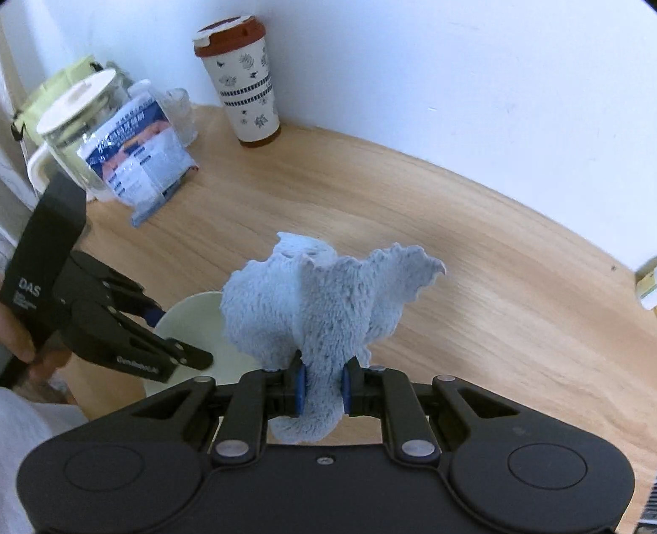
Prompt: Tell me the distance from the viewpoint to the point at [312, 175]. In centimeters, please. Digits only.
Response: 38.9

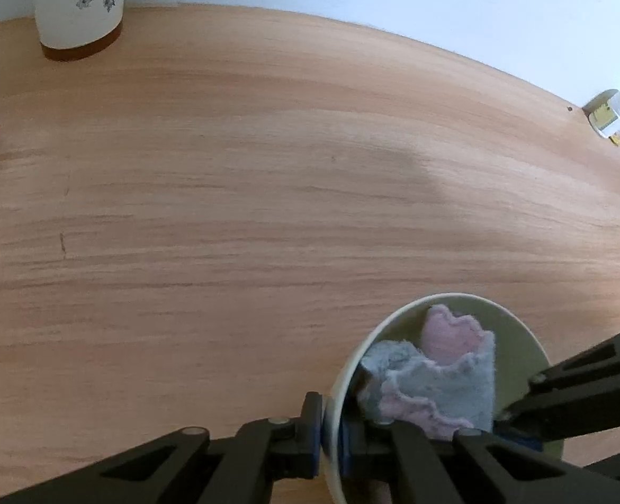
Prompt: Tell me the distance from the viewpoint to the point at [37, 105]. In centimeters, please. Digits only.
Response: 20.9

